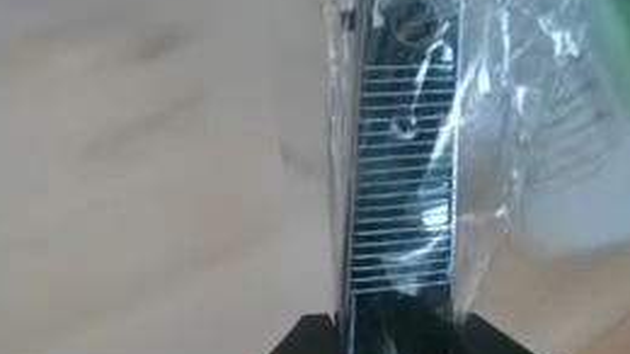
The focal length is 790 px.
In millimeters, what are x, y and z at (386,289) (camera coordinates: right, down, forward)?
(9, 14, 94)

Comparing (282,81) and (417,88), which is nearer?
(417,88)

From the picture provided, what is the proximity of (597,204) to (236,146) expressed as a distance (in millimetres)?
131

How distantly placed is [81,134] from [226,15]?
0.246ft

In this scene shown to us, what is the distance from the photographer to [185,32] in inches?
11.32

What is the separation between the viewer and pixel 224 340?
25.7 centimetres

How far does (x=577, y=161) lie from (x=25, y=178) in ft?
0.614

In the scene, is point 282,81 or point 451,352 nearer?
point 451,352

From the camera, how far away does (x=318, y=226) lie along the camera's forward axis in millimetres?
286

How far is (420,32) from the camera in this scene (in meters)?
0.088

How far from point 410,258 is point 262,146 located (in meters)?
0.197

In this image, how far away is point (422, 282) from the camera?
0.309 feet

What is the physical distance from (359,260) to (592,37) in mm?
203

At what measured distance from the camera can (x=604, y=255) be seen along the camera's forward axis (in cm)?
34.8

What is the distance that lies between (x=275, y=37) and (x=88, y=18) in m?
0.071

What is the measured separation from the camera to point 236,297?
0.866 ft

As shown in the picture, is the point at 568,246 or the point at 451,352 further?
the point at 568,246

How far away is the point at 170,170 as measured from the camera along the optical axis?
0.268 metres

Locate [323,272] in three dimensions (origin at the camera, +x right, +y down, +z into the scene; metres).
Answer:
(0.003, 0.035, 0.281)

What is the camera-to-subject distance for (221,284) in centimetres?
26.3

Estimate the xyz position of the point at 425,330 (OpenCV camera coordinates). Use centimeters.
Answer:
(1.3, 1.9, 9.5)
